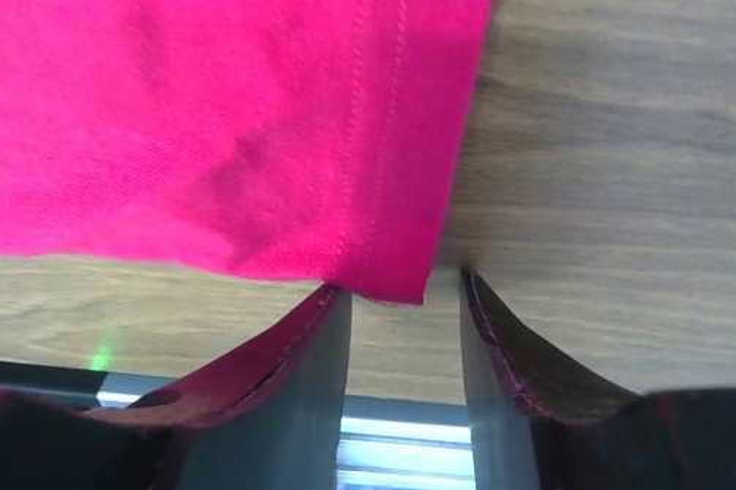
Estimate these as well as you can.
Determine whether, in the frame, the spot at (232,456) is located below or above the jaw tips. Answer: below
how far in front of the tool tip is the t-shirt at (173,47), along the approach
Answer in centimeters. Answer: 1.0
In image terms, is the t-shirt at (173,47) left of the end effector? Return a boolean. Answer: true
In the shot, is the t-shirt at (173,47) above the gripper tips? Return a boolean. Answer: true
